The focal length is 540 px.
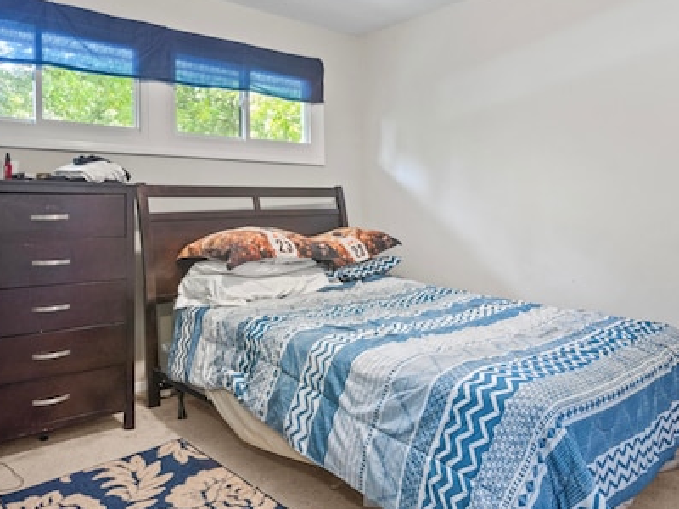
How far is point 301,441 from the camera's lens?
1988 millimetres

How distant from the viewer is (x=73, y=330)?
2402mm

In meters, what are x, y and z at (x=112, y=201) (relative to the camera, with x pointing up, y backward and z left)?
(0.26, -2.47, 1.08)

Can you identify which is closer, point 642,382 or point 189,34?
point 642,382

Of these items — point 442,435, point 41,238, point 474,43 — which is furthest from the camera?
point 474,43

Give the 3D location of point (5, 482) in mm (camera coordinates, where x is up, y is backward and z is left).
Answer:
(-898, -2097, 1321)

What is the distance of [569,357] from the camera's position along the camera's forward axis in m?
1.91

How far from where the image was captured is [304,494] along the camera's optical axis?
82.8 inches

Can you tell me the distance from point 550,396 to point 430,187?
2.37m

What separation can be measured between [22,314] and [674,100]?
3.21m

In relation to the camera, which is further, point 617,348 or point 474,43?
point 474,43

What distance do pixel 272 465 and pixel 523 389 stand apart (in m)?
1.21

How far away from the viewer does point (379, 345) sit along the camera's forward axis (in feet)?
6.47

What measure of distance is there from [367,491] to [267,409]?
557mm

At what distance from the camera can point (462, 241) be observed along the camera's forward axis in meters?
3.61

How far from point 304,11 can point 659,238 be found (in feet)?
8.27

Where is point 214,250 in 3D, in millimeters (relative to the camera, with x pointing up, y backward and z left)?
(26, -2780, 659)

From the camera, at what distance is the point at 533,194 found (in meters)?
3.25

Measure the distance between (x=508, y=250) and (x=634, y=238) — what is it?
0.69 m

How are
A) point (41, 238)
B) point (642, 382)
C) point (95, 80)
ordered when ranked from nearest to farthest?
1. point (642, 382)
2. point (41, 238)
3. point (95, 80)

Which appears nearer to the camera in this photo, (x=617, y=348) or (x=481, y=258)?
(x=617, y=348)

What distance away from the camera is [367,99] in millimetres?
4152

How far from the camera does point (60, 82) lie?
272 cm
